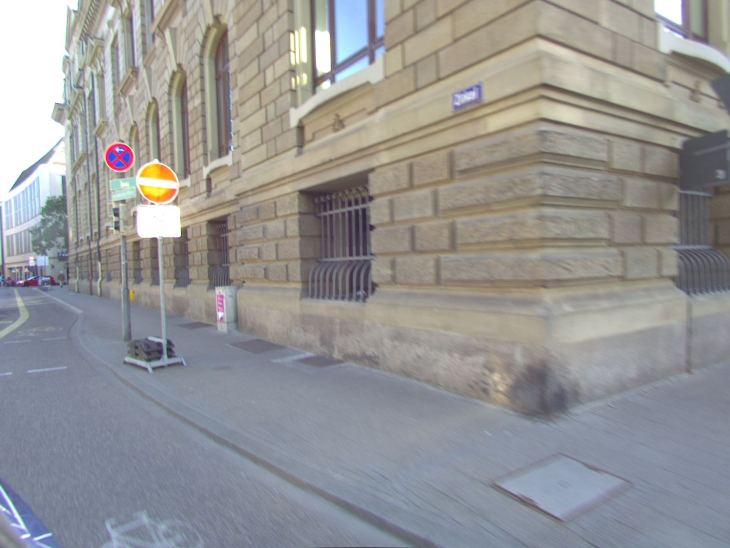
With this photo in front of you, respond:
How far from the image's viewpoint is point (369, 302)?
6.68 m

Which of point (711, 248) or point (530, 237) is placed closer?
point (530, 237)

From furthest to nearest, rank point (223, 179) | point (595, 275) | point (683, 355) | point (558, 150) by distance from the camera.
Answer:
point (223, 179) → point (683, 355) → point (595, 275) → point (558, 150)

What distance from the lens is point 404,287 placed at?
19.3ft

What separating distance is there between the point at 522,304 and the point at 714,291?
3.71 meters

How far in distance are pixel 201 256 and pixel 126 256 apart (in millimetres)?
12617

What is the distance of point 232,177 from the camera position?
10.8 meters

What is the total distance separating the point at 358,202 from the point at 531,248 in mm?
4155

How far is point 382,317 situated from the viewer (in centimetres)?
601

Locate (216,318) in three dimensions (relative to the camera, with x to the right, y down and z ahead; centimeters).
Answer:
(-377, 110, 1154)

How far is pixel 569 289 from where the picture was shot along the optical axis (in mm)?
4470

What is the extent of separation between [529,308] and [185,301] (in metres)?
11.6

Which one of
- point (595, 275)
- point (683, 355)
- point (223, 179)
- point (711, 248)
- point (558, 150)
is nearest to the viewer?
point (558, 150)

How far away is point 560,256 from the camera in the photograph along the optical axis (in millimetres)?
4271

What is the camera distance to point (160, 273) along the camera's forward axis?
52.6 feet

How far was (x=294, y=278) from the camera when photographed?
802 cm

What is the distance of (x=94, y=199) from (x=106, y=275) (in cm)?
663

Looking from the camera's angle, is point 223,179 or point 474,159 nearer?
point 474,159

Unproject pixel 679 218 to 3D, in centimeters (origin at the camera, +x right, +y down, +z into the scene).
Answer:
(378, -64, 547)

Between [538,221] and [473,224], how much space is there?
0.76 metres

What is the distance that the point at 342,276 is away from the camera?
327 inches

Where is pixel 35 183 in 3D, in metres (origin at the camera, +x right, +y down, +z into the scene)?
(-53.33, -14.18, 73.87)

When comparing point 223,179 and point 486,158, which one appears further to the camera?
point 223,179
